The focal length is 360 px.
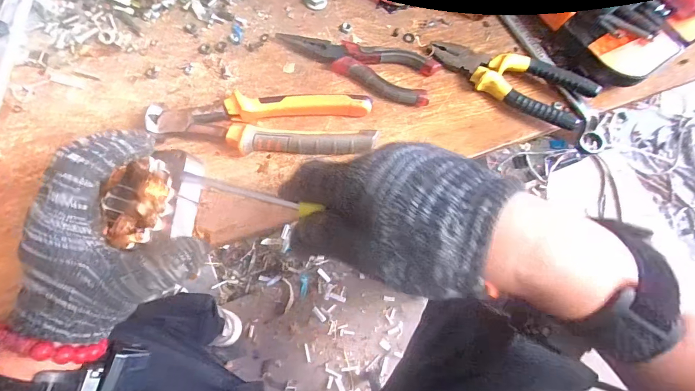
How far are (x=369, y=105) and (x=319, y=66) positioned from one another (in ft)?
0.228

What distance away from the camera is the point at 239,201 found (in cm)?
32.3

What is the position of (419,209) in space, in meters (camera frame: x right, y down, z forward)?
(0.033, 0.006, 0.169)

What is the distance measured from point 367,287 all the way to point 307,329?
7.44 inches

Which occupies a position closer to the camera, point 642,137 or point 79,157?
point 79,157

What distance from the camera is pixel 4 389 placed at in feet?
0.748

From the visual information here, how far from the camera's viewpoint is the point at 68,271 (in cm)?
23.1

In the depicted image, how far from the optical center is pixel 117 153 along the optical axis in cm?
24.8

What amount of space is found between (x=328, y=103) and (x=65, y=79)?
0.820 ft

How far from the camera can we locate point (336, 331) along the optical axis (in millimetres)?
936

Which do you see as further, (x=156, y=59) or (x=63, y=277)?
(x=156, y=59)

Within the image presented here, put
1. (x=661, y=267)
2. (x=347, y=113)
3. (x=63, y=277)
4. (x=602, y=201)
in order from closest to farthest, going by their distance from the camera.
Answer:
(x=661, y=267) < (x=63, y=277) < (x=347, y=113) < (x=602, y=201)

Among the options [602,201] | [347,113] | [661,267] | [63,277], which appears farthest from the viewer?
[602,201]

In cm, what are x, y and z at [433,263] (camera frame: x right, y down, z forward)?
(3.9, 3.1, 16.6)

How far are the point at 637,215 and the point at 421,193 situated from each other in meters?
1.244

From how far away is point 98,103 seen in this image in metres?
0.339

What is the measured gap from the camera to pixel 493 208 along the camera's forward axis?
0.163m

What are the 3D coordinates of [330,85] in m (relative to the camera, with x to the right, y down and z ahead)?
(-0.016, -0.107, 0.355)

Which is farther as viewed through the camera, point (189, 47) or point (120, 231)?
point (189, 47)

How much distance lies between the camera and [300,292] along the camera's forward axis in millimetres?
959

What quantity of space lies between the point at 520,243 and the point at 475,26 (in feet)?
0.986

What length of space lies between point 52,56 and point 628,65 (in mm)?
553

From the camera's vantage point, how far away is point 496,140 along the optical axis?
0.347 meters
